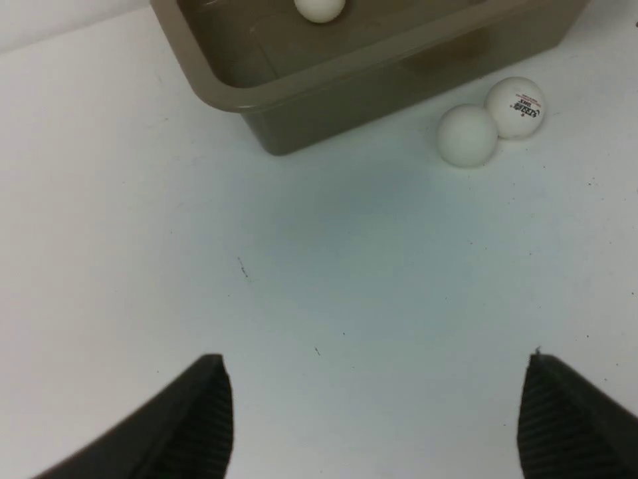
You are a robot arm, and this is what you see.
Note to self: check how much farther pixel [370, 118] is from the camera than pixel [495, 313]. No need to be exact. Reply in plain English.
Around 67 mm, I think.

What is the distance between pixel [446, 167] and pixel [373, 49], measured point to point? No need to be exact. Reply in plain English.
I get 104 mm.

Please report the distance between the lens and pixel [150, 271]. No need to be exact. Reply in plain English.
It's about 383 mm away.

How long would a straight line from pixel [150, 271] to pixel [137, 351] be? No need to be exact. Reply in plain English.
My estimate is 52 mm.

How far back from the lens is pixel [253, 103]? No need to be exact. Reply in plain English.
I'd say 324 mm.

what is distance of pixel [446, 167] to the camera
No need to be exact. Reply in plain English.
That's 404 mm.

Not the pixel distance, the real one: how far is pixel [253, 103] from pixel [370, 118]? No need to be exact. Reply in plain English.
It comes to 116 mm.

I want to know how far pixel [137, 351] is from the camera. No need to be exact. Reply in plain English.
Estimated at 357 mm.

